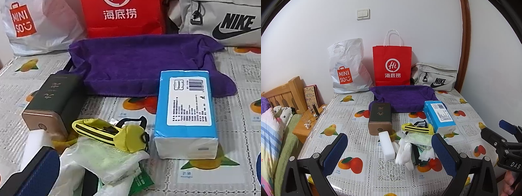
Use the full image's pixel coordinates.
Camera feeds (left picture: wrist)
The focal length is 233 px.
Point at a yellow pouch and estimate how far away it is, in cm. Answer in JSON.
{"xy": [112, 133], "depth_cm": 30.5}
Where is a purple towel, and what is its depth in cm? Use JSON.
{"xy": [142, 63], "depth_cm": 56.2}
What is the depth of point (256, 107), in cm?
41.5
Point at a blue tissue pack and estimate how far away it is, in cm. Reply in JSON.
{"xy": [186, 112], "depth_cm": 34.0}
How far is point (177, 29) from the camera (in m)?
0.704
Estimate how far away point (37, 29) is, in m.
0.572
